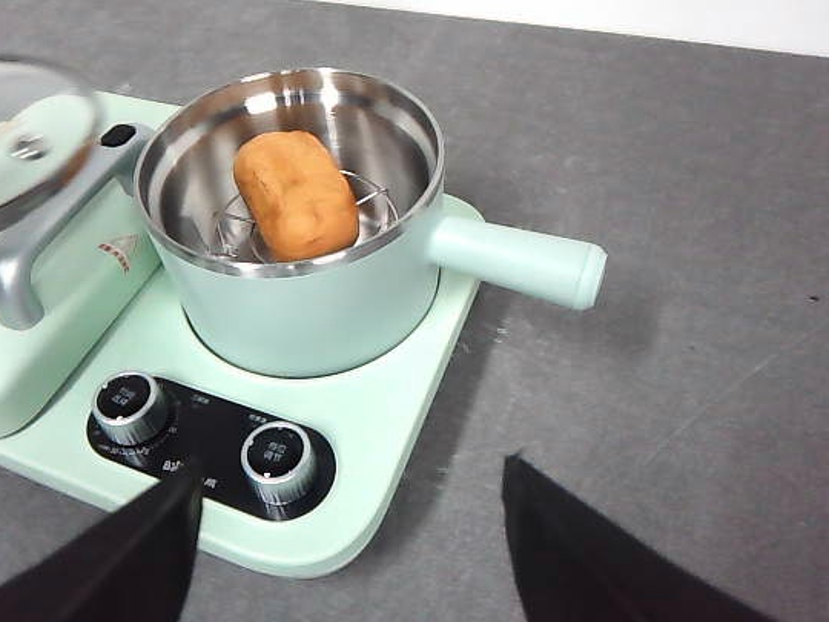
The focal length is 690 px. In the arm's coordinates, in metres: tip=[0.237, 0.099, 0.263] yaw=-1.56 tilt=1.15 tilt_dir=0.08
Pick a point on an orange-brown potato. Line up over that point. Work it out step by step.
Orange-brown potato: pixel (295, 191)
Going straight down, the gripper lands: below the picture
Gap right in the picture ≈ -0.041 m
Gap up in the picture ≈ 0.217 m
Picture right, in the arm's axes = (cos(yaw), sin(yaw)) = (cos(-1.56), sin(-1.56)) = (0.011, -1.000)
Picture up, in the arm's axes = (-sin(yaw), cos(yaw)) = (1.000, 0.011)
Move = gap right · picture right + gap up · picture up = -0.041 · (0.011, -1.000) + 0.217 · (1.000, 0.011) = (0.217, 0.043) m
New position = tip + move = (0.237, 0.099) + (0.217, 0.043) = (0.454, 0.142) m
Distance to move = √(0.217² + 0.043²) = 0.221 m
Lined up before moving (within 0.02 m)? 0.221 ≥ 0.02, so no
